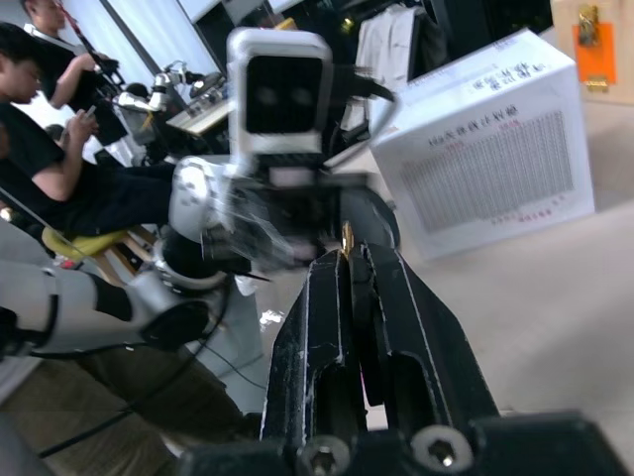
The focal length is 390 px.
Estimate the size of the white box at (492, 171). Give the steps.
Real span ≈ 18.3 cm
Edge pixels: (459, 61), (512, 236)
Span in the image = √((512 - 459)² + (236 - 61)²) = 183 px
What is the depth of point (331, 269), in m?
0.081
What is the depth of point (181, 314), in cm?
37.8
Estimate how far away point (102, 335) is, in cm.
33.4
